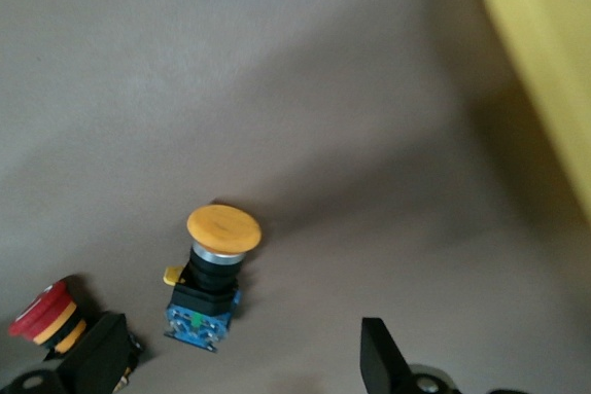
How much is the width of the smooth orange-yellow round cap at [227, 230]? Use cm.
Around 3.8 cm across.
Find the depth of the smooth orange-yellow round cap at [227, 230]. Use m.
About 0.207 m from the camera.
